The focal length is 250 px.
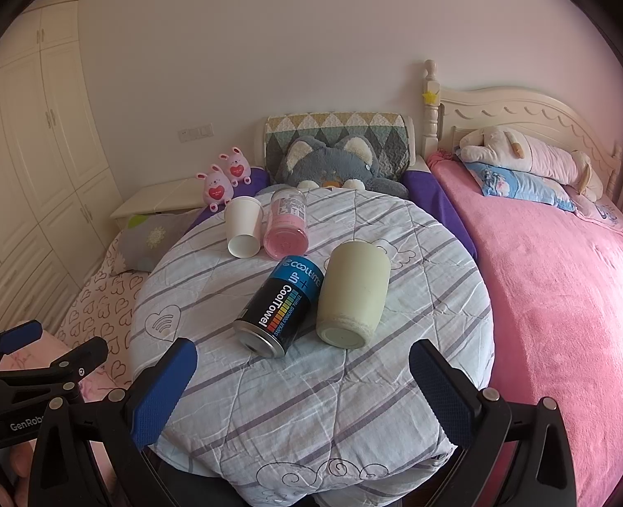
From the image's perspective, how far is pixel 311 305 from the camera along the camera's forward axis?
0.28m

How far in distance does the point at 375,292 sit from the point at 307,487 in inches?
8.43

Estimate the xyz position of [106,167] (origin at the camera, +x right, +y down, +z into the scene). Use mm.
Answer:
(-1634, -734, 1468)

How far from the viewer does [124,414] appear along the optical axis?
5.0 cm

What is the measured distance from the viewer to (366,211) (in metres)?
0.48

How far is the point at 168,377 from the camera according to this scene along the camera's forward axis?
0.07 meters

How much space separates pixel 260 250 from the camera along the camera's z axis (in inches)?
16.46

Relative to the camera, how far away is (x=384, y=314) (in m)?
0.29

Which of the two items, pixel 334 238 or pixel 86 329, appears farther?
pixel 86 329

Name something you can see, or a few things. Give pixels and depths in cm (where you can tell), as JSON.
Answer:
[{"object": "cream bedside cabinet", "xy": [150, 199], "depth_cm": 136.8}, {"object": "plain pale wall", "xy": [265, 61], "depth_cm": 100.8}, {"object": "turned post", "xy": [430, 110], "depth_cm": 99.4}, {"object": "pink blanket", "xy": [553, 300]}, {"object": "cream carved headboard", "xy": [524, 110]}]

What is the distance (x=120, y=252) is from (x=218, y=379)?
124.9 cm

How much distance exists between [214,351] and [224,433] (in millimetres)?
102

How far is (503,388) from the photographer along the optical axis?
0.38 meters

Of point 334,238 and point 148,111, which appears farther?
point 148,111

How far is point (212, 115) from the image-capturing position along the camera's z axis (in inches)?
48.42

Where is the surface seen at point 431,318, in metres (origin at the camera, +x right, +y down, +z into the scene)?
(0.148, 0.077, 0.281)

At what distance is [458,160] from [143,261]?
64.39 inches

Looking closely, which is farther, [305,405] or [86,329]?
[86,329]
